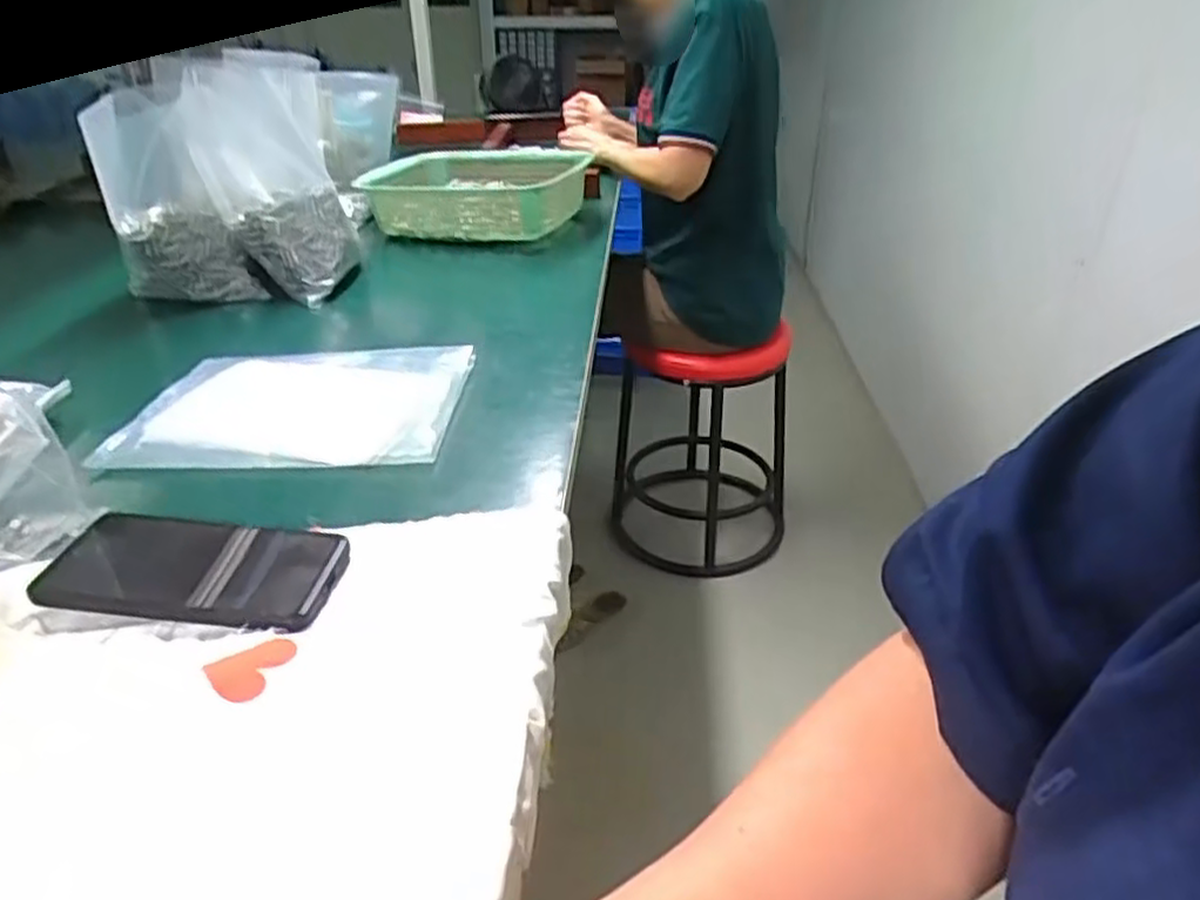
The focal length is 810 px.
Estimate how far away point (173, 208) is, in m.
0.811
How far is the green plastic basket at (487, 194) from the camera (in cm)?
109.5
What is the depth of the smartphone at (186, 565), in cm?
47.2
